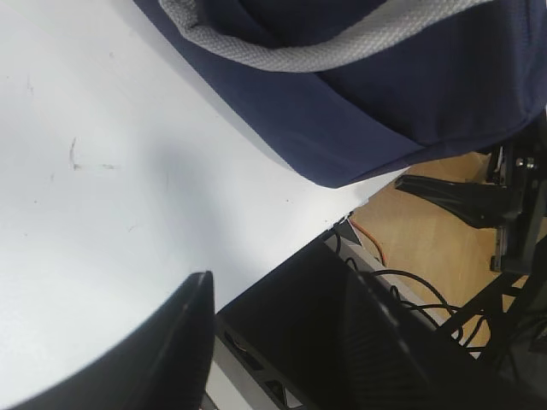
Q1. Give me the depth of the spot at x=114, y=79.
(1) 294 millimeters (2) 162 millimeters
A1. 1

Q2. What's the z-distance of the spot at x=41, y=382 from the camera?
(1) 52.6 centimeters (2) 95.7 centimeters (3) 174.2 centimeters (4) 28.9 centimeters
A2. 4

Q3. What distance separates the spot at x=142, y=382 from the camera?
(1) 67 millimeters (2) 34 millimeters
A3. 1

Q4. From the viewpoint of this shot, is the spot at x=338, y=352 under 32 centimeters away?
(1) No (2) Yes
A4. 1

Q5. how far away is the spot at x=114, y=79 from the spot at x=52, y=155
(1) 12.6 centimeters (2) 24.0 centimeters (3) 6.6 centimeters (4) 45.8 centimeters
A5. 3

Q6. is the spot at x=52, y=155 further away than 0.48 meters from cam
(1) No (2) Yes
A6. 1

